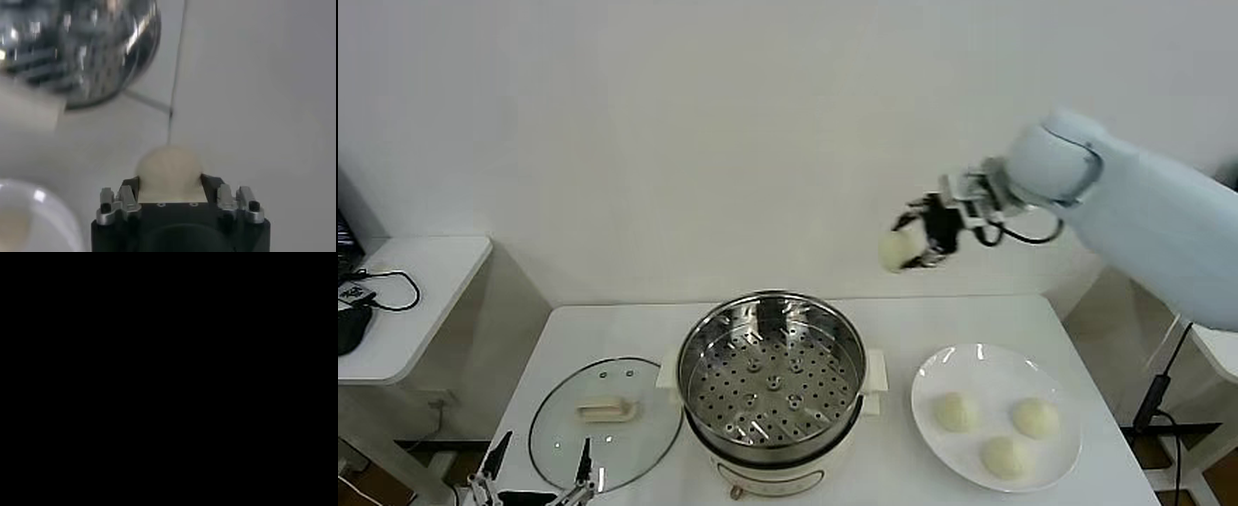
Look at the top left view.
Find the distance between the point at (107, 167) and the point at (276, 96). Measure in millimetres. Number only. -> 371
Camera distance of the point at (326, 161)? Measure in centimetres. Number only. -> 42.7
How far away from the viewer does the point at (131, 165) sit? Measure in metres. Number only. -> 0.526
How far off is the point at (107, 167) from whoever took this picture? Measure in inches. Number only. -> 19.4
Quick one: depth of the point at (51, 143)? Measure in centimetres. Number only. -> 43.7
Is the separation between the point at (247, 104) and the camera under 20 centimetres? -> no
